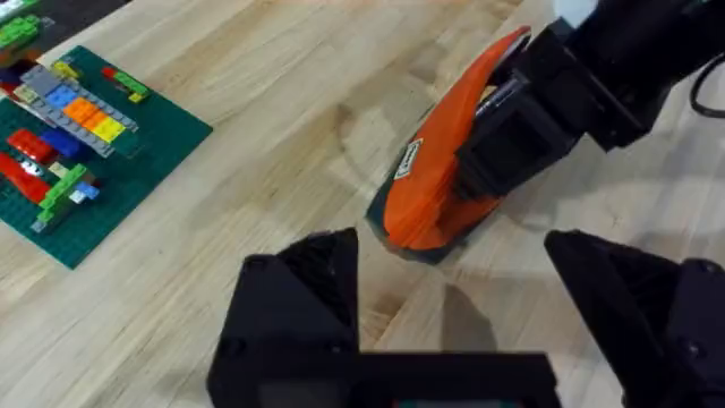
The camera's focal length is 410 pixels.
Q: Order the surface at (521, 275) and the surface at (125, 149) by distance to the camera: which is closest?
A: the surface at (125, 149)
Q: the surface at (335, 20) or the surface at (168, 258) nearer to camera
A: the surface at (168, 258)
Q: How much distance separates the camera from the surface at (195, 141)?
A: about 37.1 cm
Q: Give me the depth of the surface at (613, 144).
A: about 19.1 cm
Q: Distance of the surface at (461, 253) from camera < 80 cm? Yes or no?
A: yes
